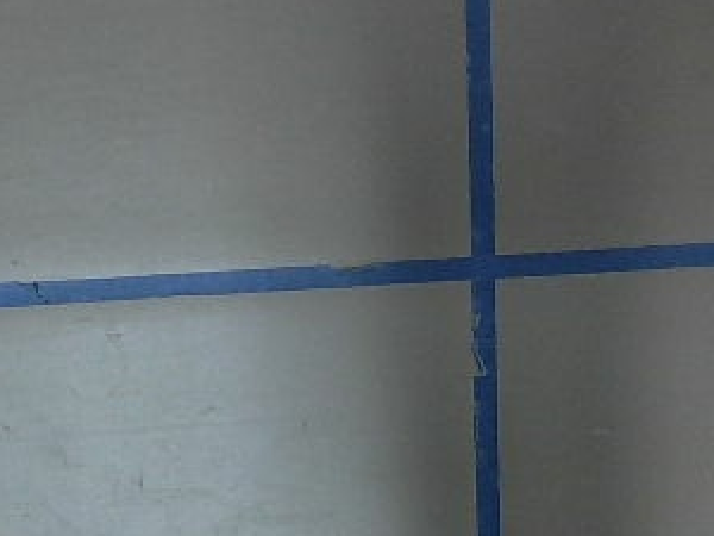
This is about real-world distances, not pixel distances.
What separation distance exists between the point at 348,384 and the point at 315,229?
6.8cm

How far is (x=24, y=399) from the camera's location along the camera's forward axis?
46.7 cm

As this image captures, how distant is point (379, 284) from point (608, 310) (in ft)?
0.319

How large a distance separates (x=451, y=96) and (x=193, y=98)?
0.106 m

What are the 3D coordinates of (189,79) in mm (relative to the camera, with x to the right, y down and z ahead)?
(-69, -77, 458)

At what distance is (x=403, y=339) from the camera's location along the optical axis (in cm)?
47.4

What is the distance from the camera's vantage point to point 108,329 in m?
0.466

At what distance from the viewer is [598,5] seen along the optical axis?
0.464 m

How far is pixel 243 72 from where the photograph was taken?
45.8 centimetres

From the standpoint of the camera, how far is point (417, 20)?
460 millimetres

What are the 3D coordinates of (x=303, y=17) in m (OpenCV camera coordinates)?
(-0.022, -0.101, 0.457)

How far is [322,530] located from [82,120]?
0.204 m

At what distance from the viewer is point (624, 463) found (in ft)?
1.588

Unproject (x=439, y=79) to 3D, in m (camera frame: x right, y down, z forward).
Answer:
(0.033, -0.076, 0.463)

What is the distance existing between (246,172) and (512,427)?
158 mm

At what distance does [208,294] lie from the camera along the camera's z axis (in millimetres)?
467

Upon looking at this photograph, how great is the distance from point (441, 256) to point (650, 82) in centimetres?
10.9

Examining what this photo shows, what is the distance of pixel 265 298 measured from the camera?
1.538 ft
